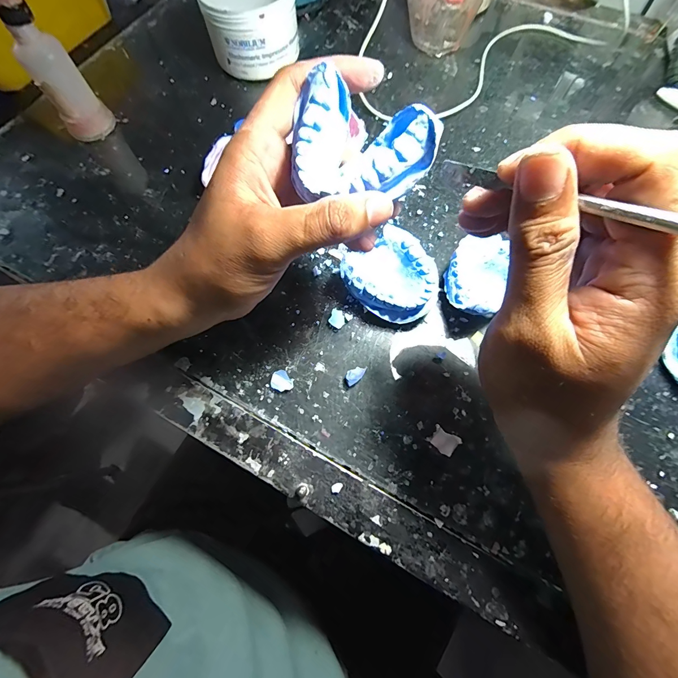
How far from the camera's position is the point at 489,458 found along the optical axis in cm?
22.8

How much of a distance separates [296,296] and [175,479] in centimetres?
34.2

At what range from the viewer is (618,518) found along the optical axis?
143mm

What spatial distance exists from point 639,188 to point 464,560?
0.210m

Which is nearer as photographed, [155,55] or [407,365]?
[407,365]

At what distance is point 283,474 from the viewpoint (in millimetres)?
228

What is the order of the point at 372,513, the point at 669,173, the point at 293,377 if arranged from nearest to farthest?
the point at 669,173, the point at 372,513, the point at 293,377

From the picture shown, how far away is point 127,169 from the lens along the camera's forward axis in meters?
0.325

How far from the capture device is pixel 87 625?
0.688ft

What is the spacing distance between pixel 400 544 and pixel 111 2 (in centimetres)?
66.1

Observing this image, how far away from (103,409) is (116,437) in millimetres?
87

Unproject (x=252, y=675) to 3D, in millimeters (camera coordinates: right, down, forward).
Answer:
(-63, 243, 246)

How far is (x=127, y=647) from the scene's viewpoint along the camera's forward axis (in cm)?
22.5

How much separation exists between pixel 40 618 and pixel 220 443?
0.134 metres

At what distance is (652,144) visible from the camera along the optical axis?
10.5cm

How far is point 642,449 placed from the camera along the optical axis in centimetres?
22.9

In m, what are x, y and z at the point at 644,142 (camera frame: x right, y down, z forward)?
(0.095, -0.061, 0.106)

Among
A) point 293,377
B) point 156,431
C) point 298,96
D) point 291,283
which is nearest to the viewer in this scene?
point 298,96

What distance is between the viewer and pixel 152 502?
441 millimetres

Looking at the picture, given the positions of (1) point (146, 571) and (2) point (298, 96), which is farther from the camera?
(1) point (146, 571)

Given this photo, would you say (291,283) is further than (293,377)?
Yes

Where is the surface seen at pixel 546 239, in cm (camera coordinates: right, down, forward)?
(7.3, -3.5, 12.0)

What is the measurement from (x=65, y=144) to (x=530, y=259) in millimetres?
430
